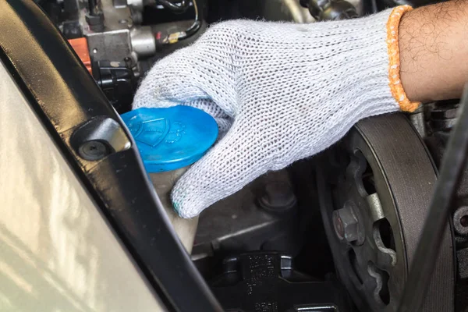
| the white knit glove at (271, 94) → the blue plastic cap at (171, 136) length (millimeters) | 78 |
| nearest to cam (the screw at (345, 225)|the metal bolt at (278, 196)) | screw |
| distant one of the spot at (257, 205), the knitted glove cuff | spot at (257, 205) |
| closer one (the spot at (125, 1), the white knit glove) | white knit glove |
